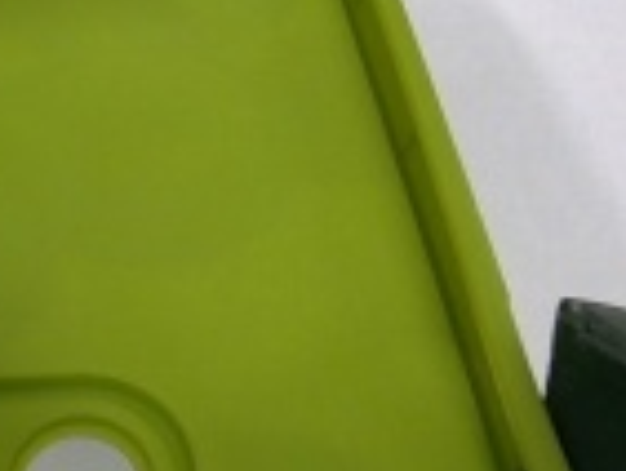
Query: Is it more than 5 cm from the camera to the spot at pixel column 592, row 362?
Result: yes
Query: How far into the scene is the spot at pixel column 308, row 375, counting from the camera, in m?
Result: 0.095
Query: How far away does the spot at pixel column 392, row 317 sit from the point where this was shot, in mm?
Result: 101
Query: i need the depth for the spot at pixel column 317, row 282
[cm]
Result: 10.2
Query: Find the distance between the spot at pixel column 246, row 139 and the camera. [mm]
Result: 116
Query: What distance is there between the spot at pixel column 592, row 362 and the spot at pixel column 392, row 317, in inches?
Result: 0.8
